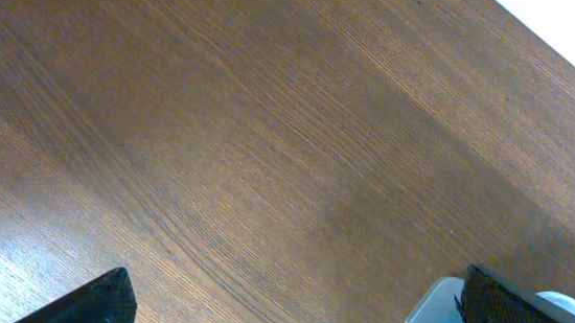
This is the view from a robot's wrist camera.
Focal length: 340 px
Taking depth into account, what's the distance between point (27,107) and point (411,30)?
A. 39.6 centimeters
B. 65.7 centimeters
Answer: A. 39.6 centimeters
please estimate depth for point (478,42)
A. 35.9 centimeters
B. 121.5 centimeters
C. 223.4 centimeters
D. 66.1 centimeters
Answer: A. 35.9 centimeters
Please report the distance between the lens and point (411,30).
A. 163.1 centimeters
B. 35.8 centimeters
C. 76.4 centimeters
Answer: B. 35.8 centimeters
